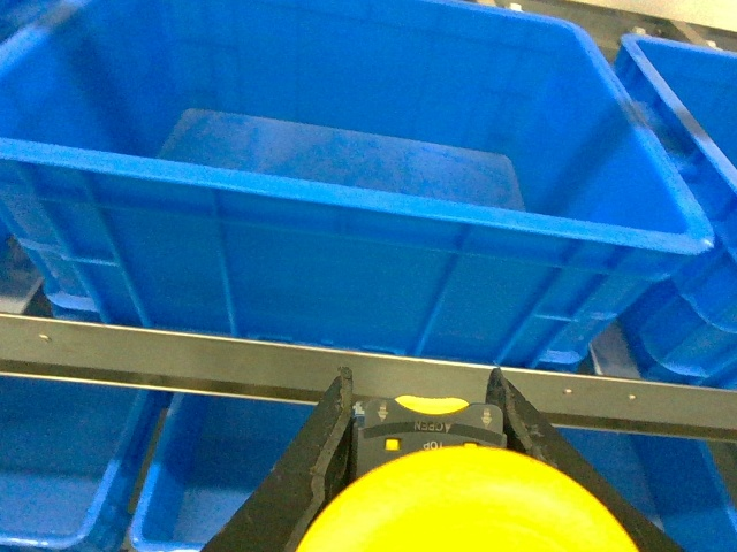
farther from lens, the yellow button located at [461, 500] or the spot at pixel [349, 62] - the spot at pixel [349, 62]
farther from lens, the spot at pixel [511, 151] or the spot at pixel [349, 351] - the spot at pixel [511, 151]
the spot at pixel [189, 350] distance to camera - 340 millimeters
estimated depth of the spot at pixel [109, 117] - 380 millimeters
camera-to-spot at pixel [356, 374] distance - 361 millimeters
camera depth of the spot at pixel [541, 346] - 347 millimeters
